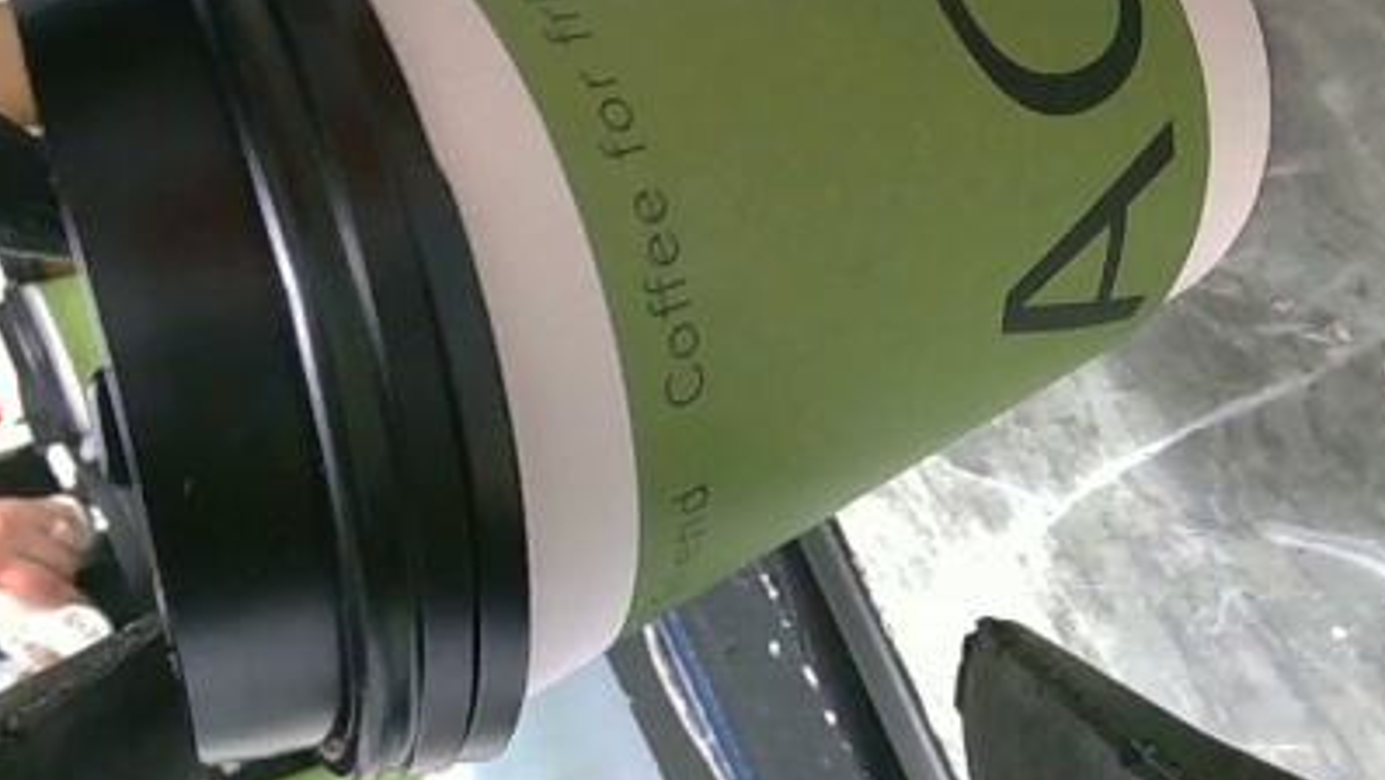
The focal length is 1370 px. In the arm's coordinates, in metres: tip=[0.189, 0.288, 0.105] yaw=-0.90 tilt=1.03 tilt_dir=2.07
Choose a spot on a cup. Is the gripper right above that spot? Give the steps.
Cup: at (882, 137)
Where the gripper would land: (1188, 372)
Gap right in the image ≈ 0.001 m
Gap up in the image ≈ 0.053 m
Image right, in the arm's axes = (cos(yaw), sin(yaw)) = (cos(-0.90), sin(-0.90)) = (0.622, -0.783)
Image up, in the arm's axes = (-sin(yaw), cos(yaw)) = (0.783, 0.622)
Move = gap right × image right + gap up × image up = 0.001 × (0.622, -0.783) + 0.053 × (0.783, 0.622) = (0.042, 0.032) m
Goal = tip + move = (0.189, 0.288) + (0.042, 0.032) = (0.231, 0.320) m
Length of the move = √(0.042² + 0.032²) = 0.053 m
Lined up (within 0.02 m)? 0.053 ≥ 0.02, so no
